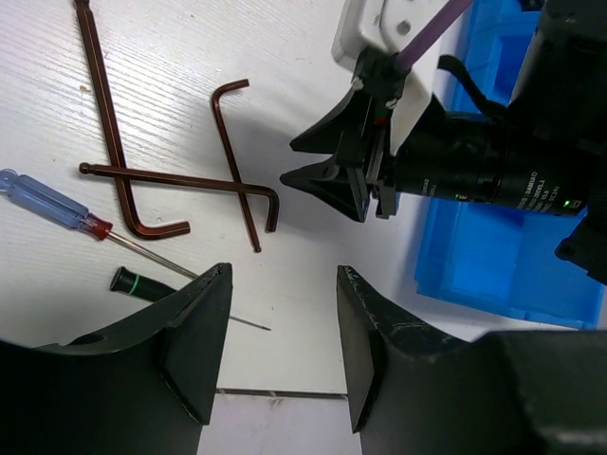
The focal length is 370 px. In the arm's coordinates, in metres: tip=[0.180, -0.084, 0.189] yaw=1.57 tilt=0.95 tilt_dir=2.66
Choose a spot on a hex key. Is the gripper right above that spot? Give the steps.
Hex key: at (175, 229)
Going straight down, the gripper lands at: (172, 237)
Error right in the picture ≈ 0.002 m
Error up in the picture ≈ 0.006 m
Picture right, in the arm's axes = (cos(yaw), sin(yaw)) = (cos(1.57), sin(1.57)) = (0.001, 1.000)
Picture up, in the arm's axes = (-sin(yaw), cos(yaw)) = (-1.000, 0.001)
Move = error right * picture right + error up * picture up = 0.002 * (0.001, 1.000) + 0.006 * (-1.000, 0.001) = (-0.006, 0.002) m
Goal = tip + move = (0.180, -0.084) + (-0.006, 0.002) = (0.174, -0.082) m
Distance to move = sqrt((-0.006)^2 + 0.002^2) = 0.006 m
Lined up (within 0.02 m)? 0.006 < 0.02, so yes
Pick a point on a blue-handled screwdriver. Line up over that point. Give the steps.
Blue-handled screwdriver: at (24, 190)
Going straight down, the gripper lands at: (172, 237)
Error right in the picture ≈ -0.095 m
Error up in the picture ≈ 0.036 m
Picture right, in the arm's axes = (cos(yaw), sin(yaw)) = (cos(1.57), sin(1.57)) = (0.001, 1.000)
Picture up, in the arm's axes = (-sin(yaw), cos(yaw)) = (-1.000, 0.001)
Move = error right * picture right + error up * picture up = -0.095 * (0.001, 1.000) + 0.036 * (-1.000, 0.001) = (-0.036, -0.095) m
Goal = tip + move = (0.180, -0.084) + (-0.036, -0.095) = (0.144, -0.179) m
Distance to move = sqrt((-0.036)^2 + (-0.095)^2) = 0.102 m
Lined up already (within 0.02 m)? 0.102 >= 0.02, so no
